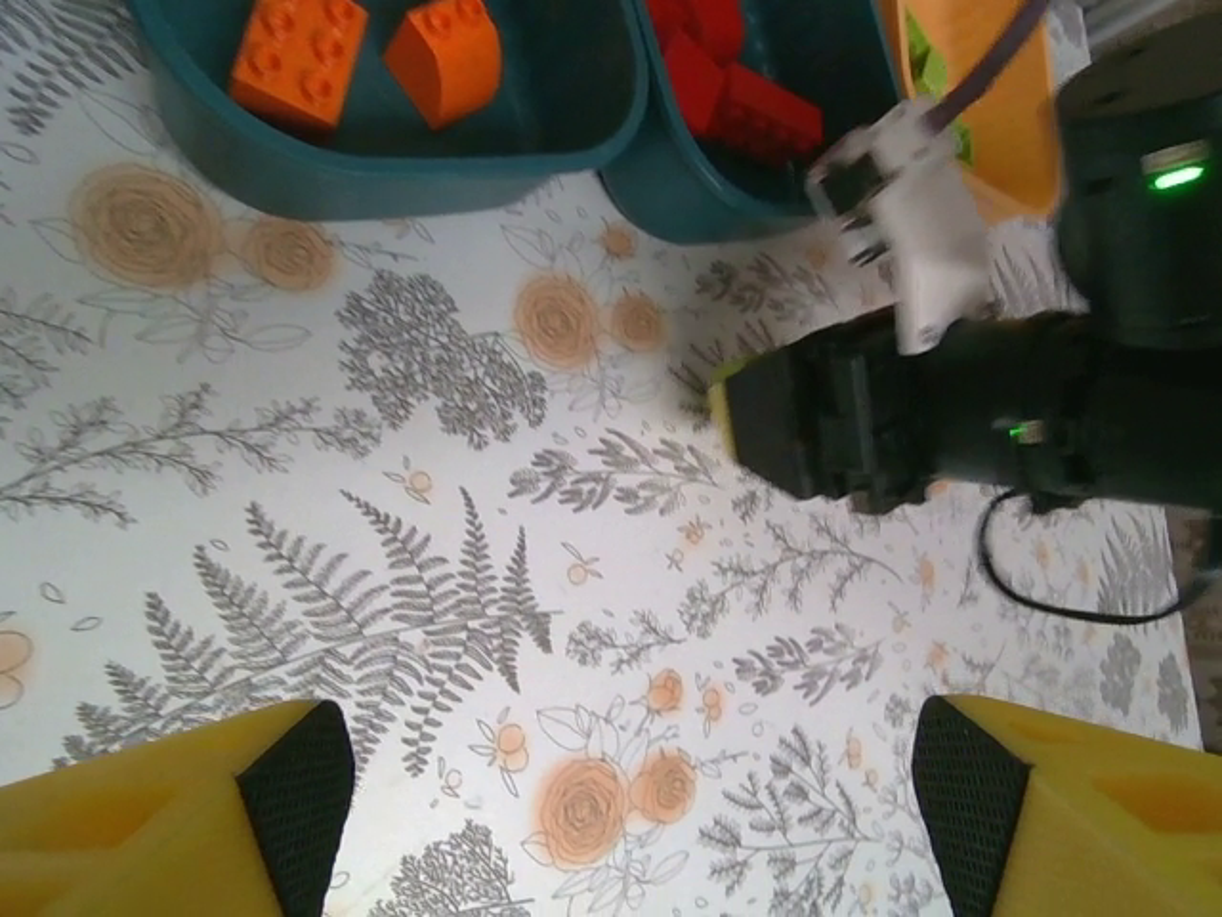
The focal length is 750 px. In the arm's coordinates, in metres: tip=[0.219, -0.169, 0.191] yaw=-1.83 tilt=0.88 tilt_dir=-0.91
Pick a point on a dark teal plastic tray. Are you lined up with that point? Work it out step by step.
Dark teal plastic tray: pixel (566, 109)
Going straight down, the gripper lands at: (301, 665)
Error right in the picture ≈ 0.080 m
Error up in the picture ≈ 0.216 m
Picture right, in the arm's axes = (cos(yaw), sin(yaw)) = (cos(-1.83), sin(-1.83)) = (-0.256, -0.967)
Picture up, in the arm's axes = (-sin(yaw), cos(yaw)) = (0.967, -0.256)
Move = error right × picture right + error up × picture up = 0.080 × (-0.256, -0.967) + 0.216 × (0.967, -0.256) = (0.188, -0.133) m
Goal = tip + move = (0.219, -0.169) + (0.188, -0.133) = (0.407, -0.302) m
Length of the move = √(0.188² + (-0.133)²) = 0.230 m
Lined up (within 0.02 m)? 0.230 ≥ 0.02, so no
